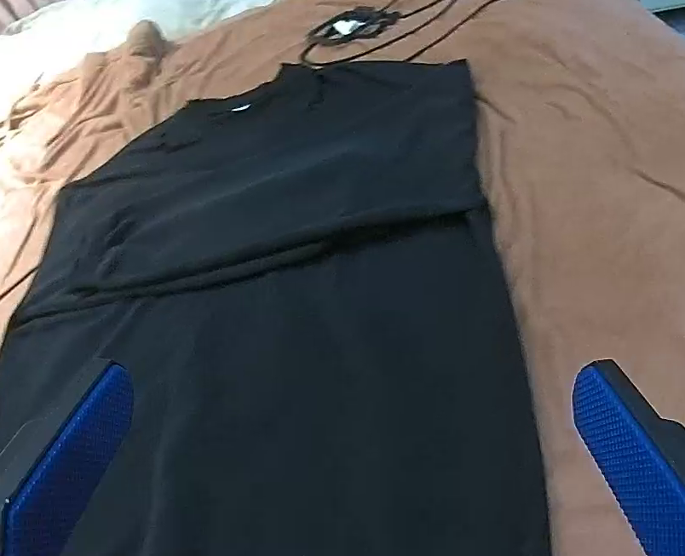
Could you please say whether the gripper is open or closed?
It is open.

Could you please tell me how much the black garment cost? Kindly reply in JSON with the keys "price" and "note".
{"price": null, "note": "The photo doesn't show what the black garment cost, so I can't tell."}

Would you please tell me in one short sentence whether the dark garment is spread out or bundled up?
The dark garment is spread out, with a fold running across it.

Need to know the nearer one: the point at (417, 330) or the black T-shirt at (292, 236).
The point at (417, 330)

